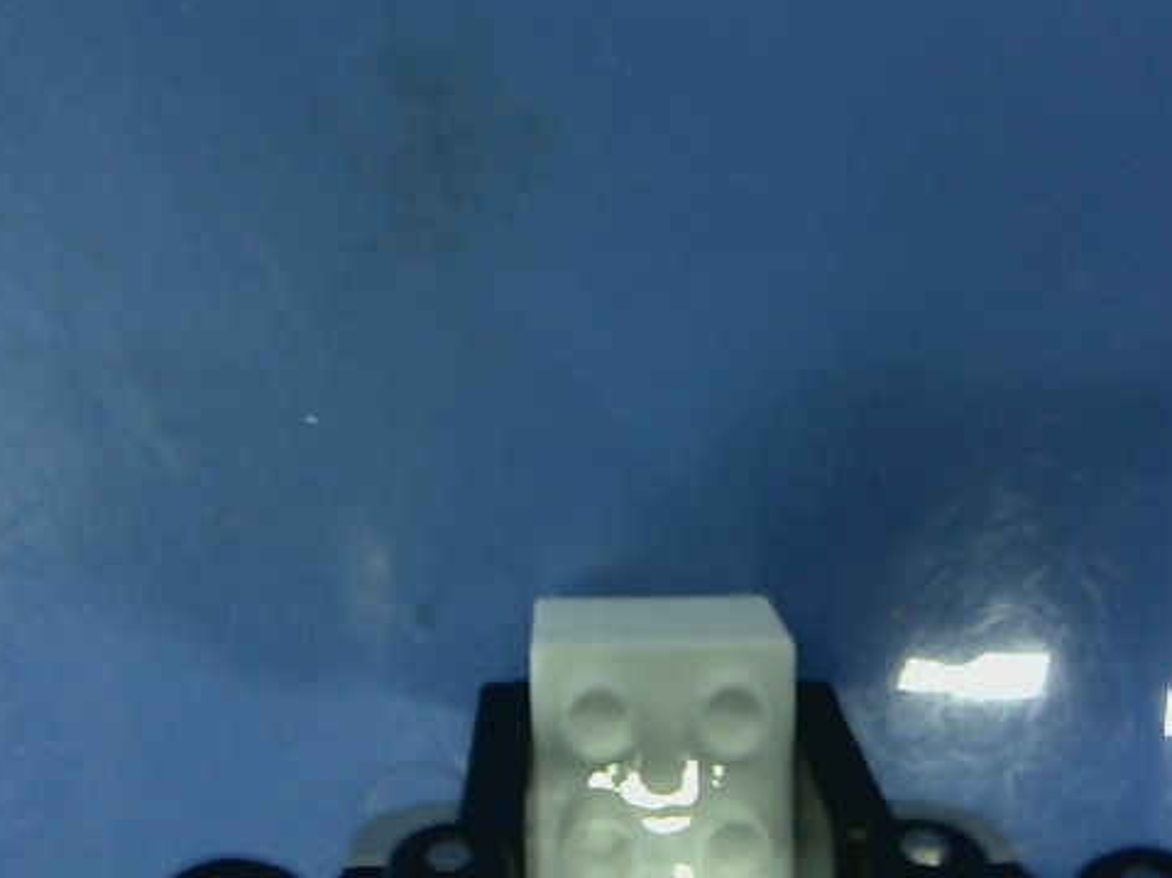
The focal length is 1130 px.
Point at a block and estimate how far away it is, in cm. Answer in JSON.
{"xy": [661, 698], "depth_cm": 14.0}
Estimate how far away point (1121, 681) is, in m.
0.157
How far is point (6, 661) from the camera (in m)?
0.159
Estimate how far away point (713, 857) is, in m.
0.139
